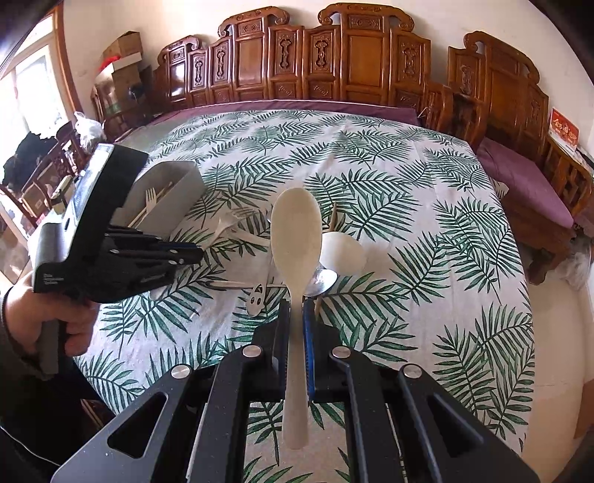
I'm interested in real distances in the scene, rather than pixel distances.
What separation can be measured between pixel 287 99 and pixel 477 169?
1128mm

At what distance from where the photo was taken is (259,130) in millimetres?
521

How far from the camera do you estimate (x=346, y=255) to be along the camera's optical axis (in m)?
0.240

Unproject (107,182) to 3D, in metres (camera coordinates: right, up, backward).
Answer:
(-0.115, 0.041, -0.099)

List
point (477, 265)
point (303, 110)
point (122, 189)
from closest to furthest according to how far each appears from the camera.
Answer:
1. point (122, 189)
2. point (477, 265)
3. point (303, 110)

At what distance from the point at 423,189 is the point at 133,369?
470mm

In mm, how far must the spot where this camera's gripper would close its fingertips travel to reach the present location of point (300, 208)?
66

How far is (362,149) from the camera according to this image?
0.414 m

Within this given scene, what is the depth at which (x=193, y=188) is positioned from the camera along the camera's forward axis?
32.9 cm

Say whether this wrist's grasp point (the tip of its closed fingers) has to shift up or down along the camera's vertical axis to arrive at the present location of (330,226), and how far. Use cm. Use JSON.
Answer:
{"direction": "up", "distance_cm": 6.6}

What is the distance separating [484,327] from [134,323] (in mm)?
401

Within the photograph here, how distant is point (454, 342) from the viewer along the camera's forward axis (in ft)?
0.573

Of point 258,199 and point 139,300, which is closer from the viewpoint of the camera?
point 139,300

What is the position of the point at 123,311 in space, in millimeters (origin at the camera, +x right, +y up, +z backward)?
(-220, -78, -223)

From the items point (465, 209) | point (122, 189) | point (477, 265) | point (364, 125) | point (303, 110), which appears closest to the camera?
point (122, 189)

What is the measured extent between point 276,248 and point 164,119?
1.793 m

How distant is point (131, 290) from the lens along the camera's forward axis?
0.413 feet

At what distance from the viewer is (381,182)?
338 mm

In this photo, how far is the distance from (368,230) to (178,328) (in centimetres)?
25.0

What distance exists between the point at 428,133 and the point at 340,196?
0.412 meters

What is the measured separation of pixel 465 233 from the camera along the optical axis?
0.260 metres

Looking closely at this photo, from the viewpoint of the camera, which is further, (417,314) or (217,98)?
(217,98)

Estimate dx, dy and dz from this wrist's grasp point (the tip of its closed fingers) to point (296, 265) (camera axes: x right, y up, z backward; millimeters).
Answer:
(-1, 28, -7)

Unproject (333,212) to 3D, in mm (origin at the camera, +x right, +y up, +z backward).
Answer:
(50, 51, -296)

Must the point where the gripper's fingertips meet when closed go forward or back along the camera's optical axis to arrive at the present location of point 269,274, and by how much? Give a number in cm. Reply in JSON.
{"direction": "forward", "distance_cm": 11.7}

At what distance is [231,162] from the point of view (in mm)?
416
